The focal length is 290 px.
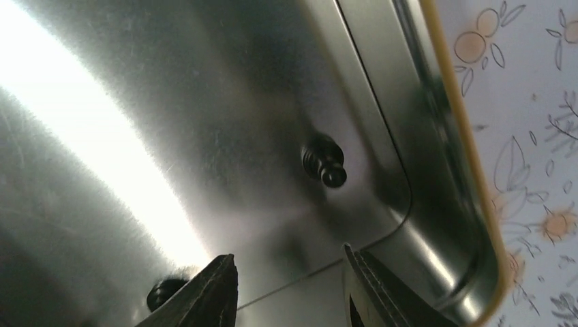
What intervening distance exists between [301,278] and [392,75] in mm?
96

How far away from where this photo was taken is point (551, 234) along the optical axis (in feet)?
0.472

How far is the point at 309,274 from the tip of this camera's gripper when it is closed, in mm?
43

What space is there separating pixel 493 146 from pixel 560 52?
4.3cm

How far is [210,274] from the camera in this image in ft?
0.252

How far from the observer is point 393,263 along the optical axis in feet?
0.425

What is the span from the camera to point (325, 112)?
11.1 cm

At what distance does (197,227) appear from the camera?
0.121 meters

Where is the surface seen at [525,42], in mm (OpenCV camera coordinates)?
(92, -48, 113)

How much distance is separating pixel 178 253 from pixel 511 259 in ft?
0.530

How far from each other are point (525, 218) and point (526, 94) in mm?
60

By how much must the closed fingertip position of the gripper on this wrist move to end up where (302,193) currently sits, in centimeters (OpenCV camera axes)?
(0.3, -2.3, 2.5)

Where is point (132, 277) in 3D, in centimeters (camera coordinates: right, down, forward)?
(-6.9, 4.8, 12.6)

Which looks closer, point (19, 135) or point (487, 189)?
point (19, 135)

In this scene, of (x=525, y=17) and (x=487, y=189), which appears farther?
(x=487, y=189)

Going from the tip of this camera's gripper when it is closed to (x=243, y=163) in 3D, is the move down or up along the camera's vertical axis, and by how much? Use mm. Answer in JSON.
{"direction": "up", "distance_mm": 35}

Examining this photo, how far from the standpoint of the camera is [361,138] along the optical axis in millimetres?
115

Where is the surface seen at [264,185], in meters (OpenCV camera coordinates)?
(-0.011, 0.008, 0.118)

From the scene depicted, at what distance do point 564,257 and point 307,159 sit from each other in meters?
0.148

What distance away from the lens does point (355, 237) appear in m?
0.130

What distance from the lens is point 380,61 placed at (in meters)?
0.108

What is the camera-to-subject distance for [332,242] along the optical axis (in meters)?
0.130

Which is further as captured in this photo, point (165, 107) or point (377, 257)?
point (377, 257)

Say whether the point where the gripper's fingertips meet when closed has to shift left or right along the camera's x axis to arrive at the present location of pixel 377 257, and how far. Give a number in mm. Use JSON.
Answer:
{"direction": "right", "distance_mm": 38}

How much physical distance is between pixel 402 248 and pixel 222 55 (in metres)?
0.109
